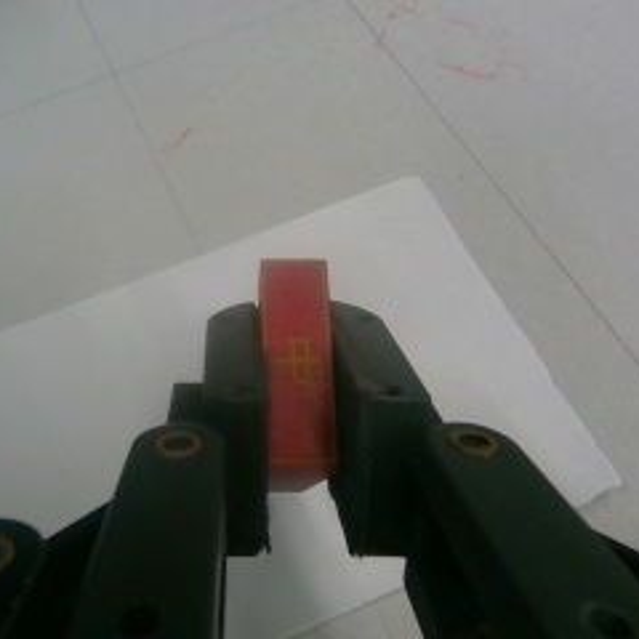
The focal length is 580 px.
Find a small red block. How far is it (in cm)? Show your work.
Pixel: (291, 278)
Opposite edges: (292, 263), (305, 489)
Apparent size = √((305 - 292)² + (489 - 263)²) = 226 px
Real size ≈ 3.7 cm
Distance from the camera = focal length · real size / apparent size = 580 · 3.7 / 226 = 9.5 cm
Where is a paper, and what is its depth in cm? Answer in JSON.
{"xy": [67, 379], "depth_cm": 15.9}
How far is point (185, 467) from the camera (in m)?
0.067
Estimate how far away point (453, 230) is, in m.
0.170
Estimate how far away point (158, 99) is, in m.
0.201
